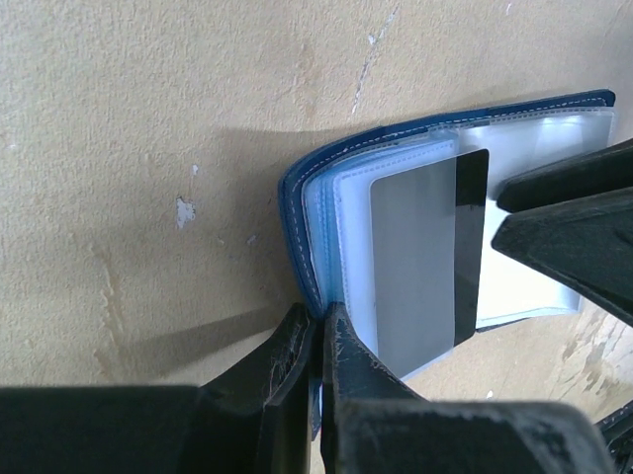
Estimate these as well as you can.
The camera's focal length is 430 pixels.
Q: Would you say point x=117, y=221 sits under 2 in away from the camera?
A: No.
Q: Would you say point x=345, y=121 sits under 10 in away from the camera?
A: Yes.
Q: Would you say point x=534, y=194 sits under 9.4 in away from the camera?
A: Yes.
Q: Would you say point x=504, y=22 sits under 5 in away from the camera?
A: No.
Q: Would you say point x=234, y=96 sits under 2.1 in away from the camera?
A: No.
